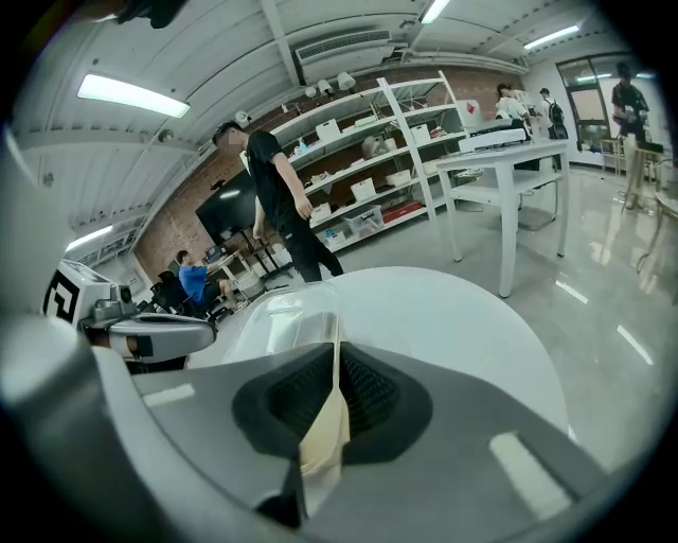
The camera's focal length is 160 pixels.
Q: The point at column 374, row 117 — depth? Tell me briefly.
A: Estimated at 1.5 m.
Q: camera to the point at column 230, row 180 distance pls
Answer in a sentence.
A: It's roughly 1.9 m from the lens.
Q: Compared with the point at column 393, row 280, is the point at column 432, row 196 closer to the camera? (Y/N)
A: N.
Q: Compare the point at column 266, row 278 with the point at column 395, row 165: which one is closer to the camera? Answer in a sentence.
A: The point at column 395, row 165 is nearer the lens.
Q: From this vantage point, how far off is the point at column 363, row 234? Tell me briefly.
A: Looks like 2.0 m.
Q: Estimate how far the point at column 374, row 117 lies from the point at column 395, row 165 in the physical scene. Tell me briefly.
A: roughly 0.9 m
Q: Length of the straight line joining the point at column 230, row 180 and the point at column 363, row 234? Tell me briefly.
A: Best guess: 2.1 m.
